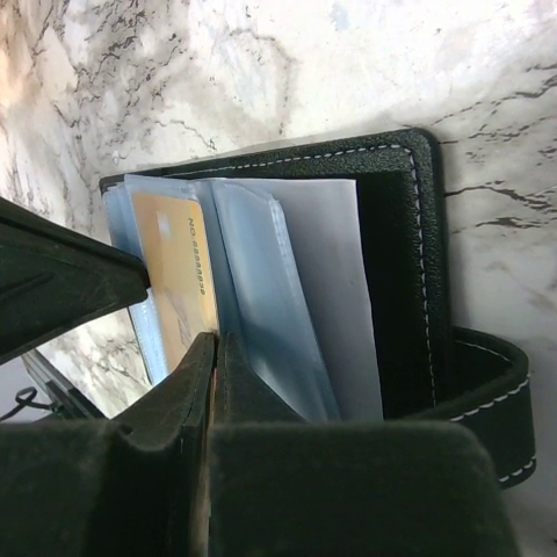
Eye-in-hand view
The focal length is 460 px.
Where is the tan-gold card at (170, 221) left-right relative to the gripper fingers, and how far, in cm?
1.6 cm to the left or so.
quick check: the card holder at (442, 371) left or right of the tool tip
Looks like right.
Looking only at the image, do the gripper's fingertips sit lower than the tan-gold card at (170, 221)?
Yes.
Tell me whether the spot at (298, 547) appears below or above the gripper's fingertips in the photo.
The spot at (298, 547) appears below the gripper's fingertips in the photo.
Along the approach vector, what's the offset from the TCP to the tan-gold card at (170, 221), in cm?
It's 3.1 cm.
